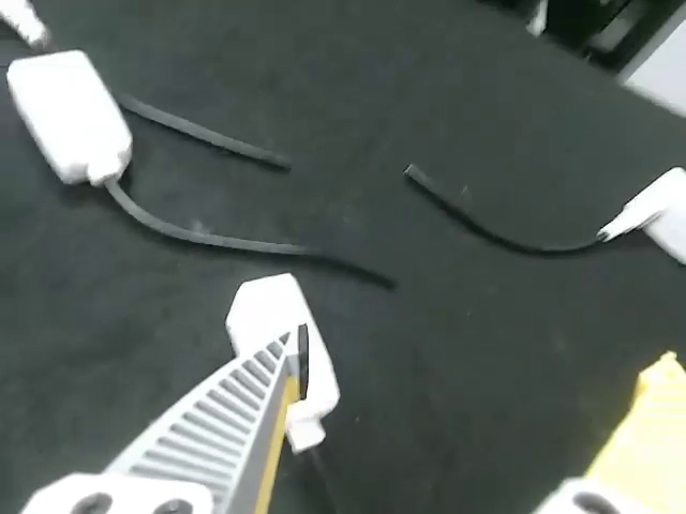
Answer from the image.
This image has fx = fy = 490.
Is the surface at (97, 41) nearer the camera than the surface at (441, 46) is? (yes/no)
yes
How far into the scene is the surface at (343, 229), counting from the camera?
22 centimetres
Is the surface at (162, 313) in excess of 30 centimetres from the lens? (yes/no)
no
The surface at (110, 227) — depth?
19 centimetres
